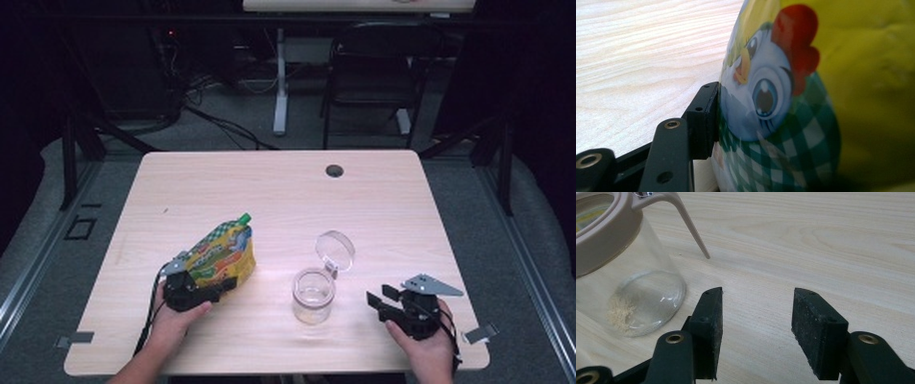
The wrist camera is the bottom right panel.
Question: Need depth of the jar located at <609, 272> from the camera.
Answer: 12.1 cm.

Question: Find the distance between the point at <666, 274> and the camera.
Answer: 16.2 cm.

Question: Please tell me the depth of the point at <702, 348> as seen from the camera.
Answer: 7.5 cm.

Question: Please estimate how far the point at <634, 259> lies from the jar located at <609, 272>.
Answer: 1.7 cm.

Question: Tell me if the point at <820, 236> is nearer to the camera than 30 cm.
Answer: Yes.

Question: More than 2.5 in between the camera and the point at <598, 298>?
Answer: Yes.

